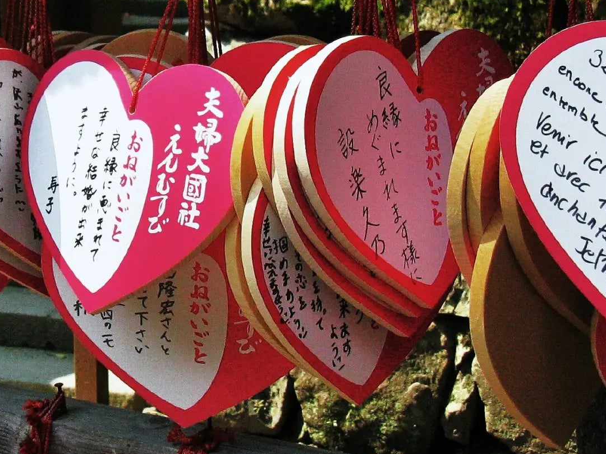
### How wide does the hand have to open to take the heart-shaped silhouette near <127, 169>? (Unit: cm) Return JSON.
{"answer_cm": 9.7}

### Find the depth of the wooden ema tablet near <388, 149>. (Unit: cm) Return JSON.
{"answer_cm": 52.3}

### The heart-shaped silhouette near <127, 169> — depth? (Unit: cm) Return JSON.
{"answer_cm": 54.3}

